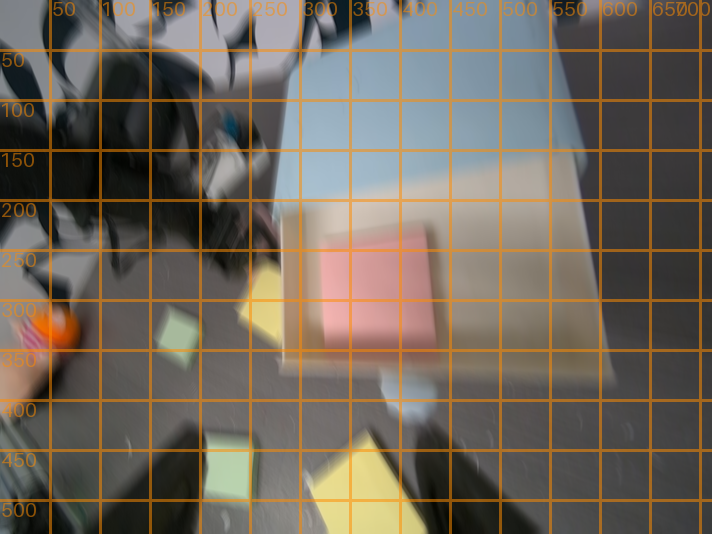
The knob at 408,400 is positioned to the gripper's right.
